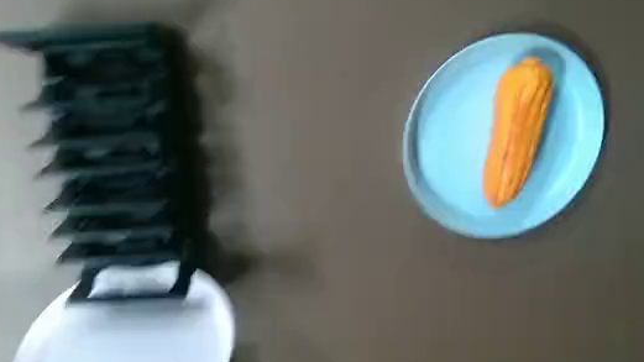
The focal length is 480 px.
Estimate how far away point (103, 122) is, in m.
0.40
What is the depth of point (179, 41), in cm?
41.9
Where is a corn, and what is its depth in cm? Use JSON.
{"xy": [518, 130], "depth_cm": 41.2}
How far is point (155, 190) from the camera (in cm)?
42.1
